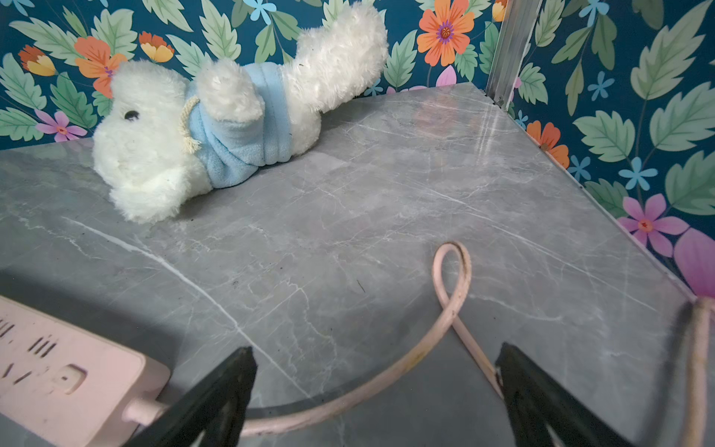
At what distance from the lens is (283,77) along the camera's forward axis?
0.779 ft

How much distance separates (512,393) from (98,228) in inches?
14.73

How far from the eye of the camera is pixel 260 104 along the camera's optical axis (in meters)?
0.196

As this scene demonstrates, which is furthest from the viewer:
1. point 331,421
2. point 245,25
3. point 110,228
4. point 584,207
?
point 245,25

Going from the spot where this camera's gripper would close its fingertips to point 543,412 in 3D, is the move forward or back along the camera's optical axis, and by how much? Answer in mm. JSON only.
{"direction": "back", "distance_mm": 29}

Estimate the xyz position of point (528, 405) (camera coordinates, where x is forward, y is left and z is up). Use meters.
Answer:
(0.072, -0.046, -0.051)

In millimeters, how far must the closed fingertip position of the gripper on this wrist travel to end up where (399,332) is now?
85

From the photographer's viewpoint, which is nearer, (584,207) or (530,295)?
(530,295)

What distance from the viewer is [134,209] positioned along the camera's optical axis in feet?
0.678

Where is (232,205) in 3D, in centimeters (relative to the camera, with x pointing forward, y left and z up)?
(26.5, 14.5, 1.2)

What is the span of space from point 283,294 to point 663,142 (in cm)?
36.2

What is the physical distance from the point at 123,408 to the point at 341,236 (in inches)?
6.63

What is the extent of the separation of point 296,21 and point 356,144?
176 mm

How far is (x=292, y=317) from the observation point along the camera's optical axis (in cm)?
18.6

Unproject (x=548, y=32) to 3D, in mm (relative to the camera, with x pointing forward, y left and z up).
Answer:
(332, -238, 229)

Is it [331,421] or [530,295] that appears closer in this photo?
[331,421]

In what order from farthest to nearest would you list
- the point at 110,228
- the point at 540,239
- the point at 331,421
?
the point at 110,228 → the point at 540,239 → the point at 331,421

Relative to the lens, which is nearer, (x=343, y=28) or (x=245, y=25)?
(x=343, y=28)

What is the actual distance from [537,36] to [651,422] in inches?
16.12

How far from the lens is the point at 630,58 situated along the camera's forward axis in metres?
0.248

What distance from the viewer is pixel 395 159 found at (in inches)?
11.81

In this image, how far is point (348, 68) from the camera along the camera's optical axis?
0.795 feet

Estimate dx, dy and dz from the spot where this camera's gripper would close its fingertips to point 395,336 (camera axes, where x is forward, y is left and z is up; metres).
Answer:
(0.078, -0.018, -0.026)

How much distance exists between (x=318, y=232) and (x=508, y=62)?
38.6 cm

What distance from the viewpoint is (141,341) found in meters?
0.182

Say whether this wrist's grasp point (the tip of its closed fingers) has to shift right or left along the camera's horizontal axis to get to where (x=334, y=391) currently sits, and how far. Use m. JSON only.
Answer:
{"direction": "left", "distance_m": 0.022}

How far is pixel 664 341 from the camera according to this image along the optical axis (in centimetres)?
16.0
